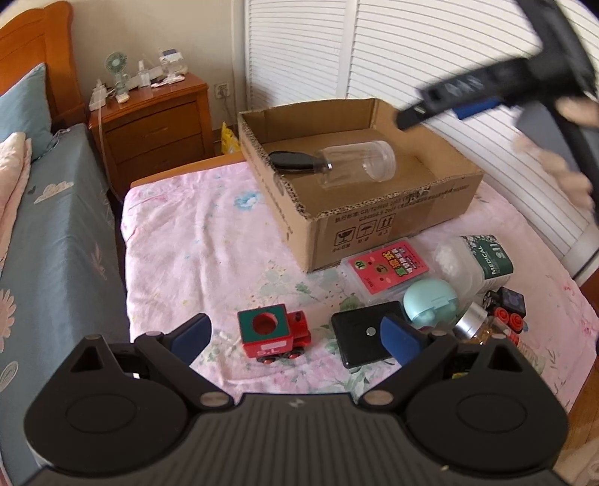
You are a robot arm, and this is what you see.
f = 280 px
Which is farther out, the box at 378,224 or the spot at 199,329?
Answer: the box at 378,224
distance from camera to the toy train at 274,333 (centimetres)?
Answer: 18.4 cm
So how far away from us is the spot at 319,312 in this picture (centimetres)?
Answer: 24.6 cm
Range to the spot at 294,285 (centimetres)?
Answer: 26.3 cm
